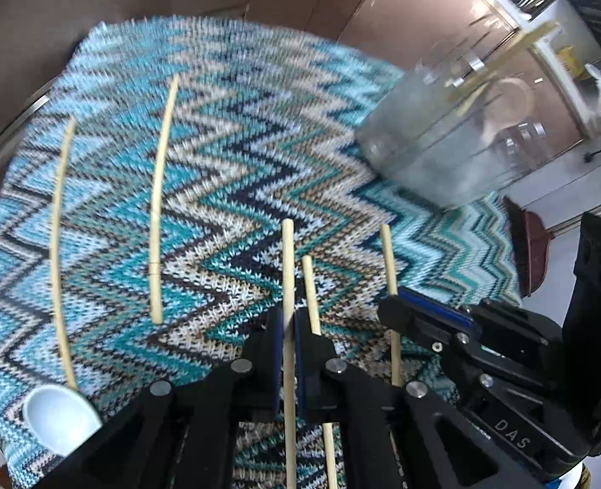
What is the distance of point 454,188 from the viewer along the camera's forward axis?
20.6cm

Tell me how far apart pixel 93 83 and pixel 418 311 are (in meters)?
0.297

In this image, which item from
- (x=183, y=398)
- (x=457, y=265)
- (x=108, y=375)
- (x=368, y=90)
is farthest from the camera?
(x=368, y=90)

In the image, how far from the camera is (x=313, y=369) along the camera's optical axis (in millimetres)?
78

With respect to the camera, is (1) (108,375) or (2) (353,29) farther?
(2) (353,29)

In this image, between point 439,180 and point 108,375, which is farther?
point 439,180

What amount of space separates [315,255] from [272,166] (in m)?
0.069

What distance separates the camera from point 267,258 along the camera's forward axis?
0.520 ft

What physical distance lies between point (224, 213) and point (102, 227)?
0.079 metres

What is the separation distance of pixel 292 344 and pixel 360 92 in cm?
25.9

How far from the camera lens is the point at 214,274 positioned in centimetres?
14.4

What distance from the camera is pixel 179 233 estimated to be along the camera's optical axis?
0.467 feet

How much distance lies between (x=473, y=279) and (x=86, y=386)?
1.116 ft

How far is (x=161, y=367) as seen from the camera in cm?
11.7

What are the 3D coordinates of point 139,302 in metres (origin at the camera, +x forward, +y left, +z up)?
(0.123, 0.089, -0.032)

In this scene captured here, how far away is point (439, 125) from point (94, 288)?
0.794 feet

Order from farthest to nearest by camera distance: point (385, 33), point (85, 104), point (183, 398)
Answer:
1. point (385, 33)
2. point (85, 104)
3. point (183, 398)

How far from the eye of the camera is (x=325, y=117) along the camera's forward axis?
0.214 meters

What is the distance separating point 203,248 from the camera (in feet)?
0.477

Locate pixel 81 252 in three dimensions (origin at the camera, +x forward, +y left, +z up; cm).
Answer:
(11.5, 12.9, -0.5)

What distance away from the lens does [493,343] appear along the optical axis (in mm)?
123

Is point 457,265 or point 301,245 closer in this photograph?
point 301,245

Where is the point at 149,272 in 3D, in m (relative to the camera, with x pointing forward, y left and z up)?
(0.129, 0.085, -0.016)
